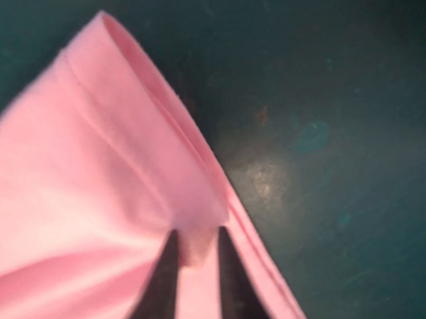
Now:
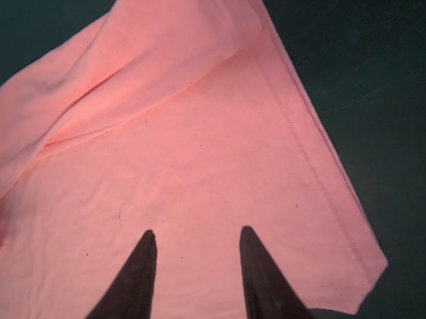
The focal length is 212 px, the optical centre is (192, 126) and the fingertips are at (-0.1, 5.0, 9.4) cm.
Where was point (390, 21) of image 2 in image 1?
[385, 204]
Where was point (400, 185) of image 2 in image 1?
out of view
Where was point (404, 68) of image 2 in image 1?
[393, 251]
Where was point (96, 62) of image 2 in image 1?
out of view
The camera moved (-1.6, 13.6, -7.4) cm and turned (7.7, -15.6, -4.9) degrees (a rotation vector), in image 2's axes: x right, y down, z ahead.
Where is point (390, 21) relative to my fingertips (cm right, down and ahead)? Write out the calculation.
Match in image 1: (385, 204)
Lens distortion: small
Corrected for the turn = (385, 204) rotated by (-7.7, 15.6, 4.9) degrees = (544, 308)
Disparity in y = 308 − 21 = 287 px
Pixels from centre = 308 − 126 = 182 px
Depth = (focal length × move down − pixels from centre × move ahead) ÷ disparity = (212 × 13.6 − 182 × (-7.4)) ÷ 287 = (2883.2 − (-1346.8)) ÷ 287 = 4230 ÷ 287 = 14.7 cm
Right of the camera ≈ 13.8 cm
Down from the camera ≈ -6.9 cm
Offset = (right, down, depth) − fingertips = (13.8, -6.9, 14.7) − (-0.1, 5.0, 9.4) = (13.9, -11.9, 5.3) cm
Between the fingers? no
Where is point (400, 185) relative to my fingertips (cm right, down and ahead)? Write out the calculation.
Match in image 1: out of view, so can't triangulate
Depth by eye ≈ 16.3 cm
Right of the camera ≈ 16.1 cm
Down from the camera ≈ 4.4 cm
Offset = (right, down, depth) − fingertips = (16.1, 4.4, 16.3) − (-0.1, 5.0, 9.4) = (16.2, -0.6, 6.9) cm
Between the fingers? no
